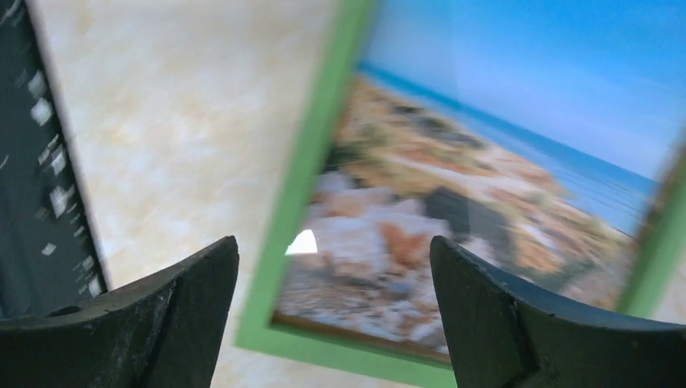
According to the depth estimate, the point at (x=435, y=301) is 11 in from the camera.
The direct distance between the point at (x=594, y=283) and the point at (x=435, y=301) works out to 6 in.
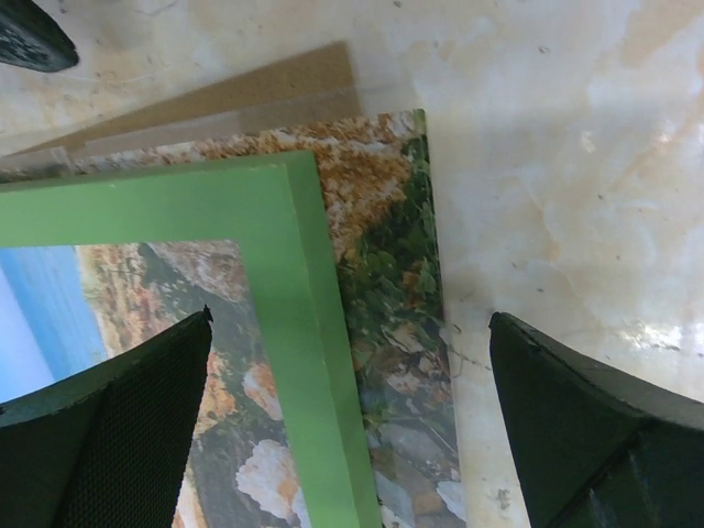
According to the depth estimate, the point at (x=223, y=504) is 9 in from the camera.
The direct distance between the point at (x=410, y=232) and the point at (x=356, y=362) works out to 2 in.
